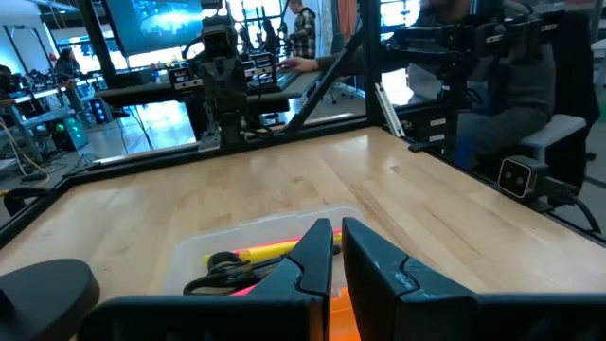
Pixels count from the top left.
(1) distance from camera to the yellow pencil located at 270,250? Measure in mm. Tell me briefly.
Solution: I'd estimate 348mm.
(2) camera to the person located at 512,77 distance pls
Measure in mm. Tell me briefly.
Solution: I'd estimate 850mm.
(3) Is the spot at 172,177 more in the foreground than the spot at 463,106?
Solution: Yep
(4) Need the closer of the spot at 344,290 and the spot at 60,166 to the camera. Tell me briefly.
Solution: The spot at 344,290, it seems.
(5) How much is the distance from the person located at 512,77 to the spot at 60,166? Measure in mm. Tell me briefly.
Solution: I get 3890mm.
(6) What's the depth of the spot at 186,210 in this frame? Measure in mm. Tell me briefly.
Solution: Approximately 498mm.
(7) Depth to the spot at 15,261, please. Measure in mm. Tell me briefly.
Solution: Maybe 427mm.
